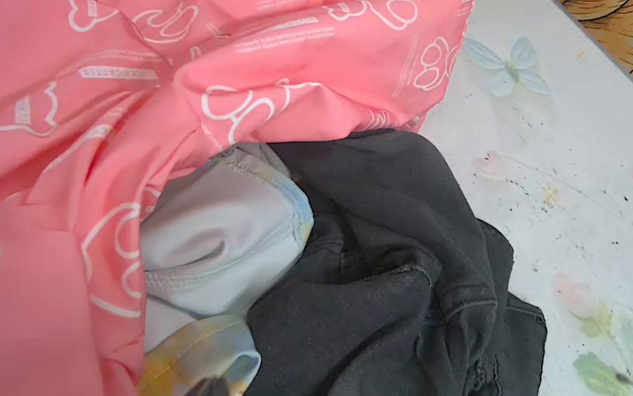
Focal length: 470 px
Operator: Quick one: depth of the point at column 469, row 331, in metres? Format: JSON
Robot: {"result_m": 0.274}
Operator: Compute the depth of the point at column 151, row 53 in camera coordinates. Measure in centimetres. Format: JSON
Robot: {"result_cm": 28.1}
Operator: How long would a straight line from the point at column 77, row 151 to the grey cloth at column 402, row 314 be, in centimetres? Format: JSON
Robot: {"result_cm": 17.3}
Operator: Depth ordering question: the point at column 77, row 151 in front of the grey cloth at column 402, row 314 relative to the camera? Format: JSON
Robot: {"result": true}
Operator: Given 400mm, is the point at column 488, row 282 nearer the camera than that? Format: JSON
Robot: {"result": true}
